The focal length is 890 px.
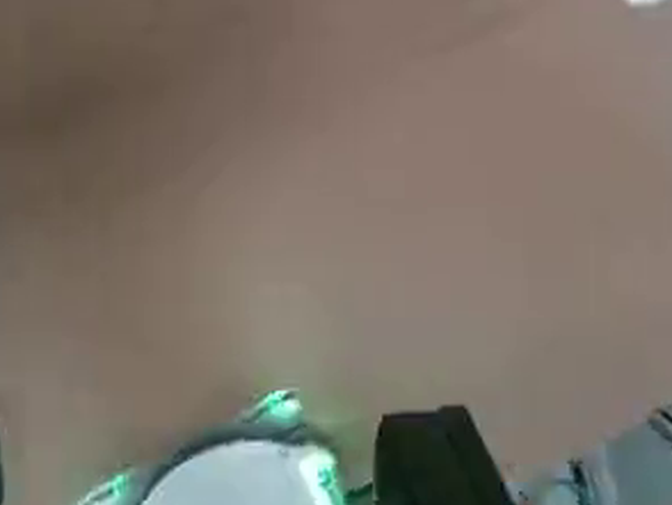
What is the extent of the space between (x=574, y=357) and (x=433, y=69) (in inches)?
13.76

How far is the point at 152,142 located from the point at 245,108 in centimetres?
6.2

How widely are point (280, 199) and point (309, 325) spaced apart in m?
0.119

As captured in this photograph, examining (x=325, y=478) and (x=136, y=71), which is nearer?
(x=136, y=71)

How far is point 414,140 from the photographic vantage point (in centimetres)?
61.4

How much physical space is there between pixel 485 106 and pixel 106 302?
29.3 cm

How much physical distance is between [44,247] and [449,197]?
29.0cm

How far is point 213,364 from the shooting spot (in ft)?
2.152

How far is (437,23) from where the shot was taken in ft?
1.859

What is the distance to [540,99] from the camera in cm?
63.9

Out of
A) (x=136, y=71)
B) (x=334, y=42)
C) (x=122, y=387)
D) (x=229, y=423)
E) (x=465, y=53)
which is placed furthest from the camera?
(x=229, y=423)

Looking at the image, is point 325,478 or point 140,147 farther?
point 325,478

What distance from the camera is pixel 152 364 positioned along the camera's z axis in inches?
24.92

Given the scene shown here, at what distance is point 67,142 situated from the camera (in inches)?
20.06

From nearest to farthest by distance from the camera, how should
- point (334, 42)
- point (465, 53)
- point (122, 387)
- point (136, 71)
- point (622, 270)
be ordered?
point (136, 71) < point (334, 42) < point (465, 53) < point (122, 387) < point (622, 270)

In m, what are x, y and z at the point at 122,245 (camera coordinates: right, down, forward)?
(-0.139, -0.005, 0.567)

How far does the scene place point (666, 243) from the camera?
0.786m

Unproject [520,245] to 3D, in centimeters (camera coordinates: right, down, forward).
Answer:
(14.3, -0.7, 71.5)

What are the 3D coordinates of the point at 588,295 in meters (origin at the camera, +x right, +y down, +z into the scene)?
(0.213, 0.035, 0.785)

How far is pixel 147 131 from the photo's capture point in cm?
52.7

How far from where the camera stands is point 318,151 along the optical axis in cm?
58.7

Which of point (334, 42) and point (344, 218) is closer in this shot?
point (334, 42)

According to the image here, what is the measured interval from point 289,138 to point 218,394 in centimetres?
21.6
